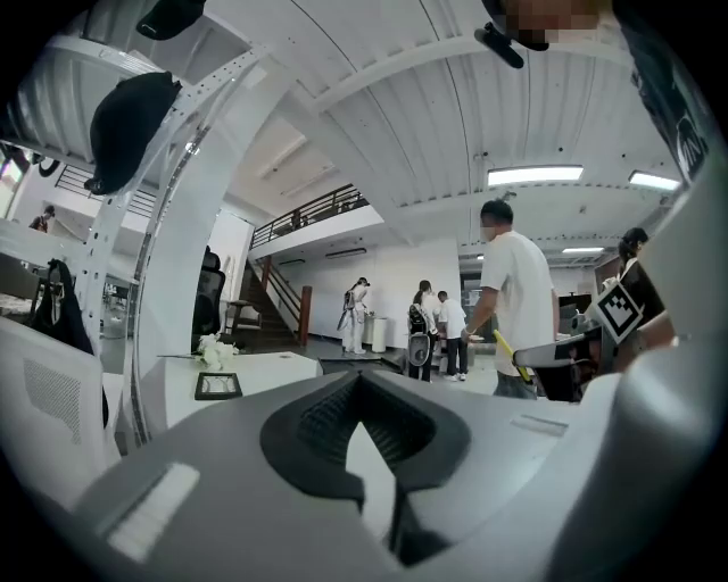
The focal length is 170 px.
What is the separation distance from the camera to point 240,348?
3.345 ft

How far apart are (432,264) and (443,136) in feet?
8.543

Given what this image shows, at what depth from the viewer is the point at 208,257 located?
48.02 inches

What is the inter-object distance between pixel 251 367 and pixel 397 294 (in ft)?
11.782

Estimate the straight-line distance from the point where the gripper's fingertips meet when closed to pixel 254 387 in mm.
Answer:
484

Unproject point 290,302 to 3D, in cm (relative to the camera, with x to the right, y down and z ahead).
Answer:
(-189.7, 44.2, 449.4)

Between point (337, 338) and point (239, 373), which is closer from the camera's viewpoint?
point (239, 373)

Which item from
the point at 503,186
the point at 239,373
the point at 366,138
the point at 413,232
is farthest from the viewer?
the point at 413,232

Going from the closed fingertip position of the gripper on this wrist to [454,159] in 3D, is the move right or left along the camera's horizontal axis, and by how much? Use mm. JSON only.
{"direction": "right", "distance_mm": 1183}

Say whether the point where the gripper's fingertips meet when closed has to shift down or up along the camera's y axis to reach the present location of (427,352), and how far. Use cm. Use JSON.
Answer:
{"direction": "down", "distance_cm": 86.4}

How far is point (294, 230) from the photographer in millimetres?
4706

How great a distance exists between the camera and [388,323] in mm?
3876

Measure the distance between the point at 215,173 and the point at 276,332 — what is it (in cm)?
333.4

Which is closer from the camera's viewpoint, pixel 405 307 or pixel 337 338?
pixel 405 307

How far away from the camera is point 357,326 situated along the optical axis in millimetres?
3415

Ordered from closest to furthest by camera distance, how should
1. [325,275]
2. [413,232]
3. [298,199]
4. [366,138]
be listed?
[366,138], [413,232], [325,275], [298,199]

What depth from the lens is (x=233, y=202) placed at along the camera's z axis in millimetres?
5194

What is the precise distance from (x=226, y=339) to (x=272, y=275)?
3.966 meters

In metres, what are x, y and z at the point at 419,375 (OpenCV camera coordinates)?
(0.929, 1.392, 2.416)

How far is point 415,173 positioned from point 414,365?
271.7 cm

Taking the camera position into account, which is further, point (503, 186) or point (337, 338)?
point (337, 338)

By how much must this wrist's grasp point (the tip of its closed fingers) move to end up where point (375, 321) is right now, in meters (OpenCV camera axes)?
(0.338, 0.679, 3.477)

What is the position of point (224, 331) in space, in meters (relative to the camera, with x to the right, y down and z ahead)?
(-1.832, 0.606, 1.931)

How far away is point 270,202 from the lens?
6.286 metres

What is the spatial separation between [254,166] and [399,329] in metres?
7.838

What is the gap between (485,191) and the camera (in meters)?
2.095

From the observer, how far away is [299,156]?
5.072 meters
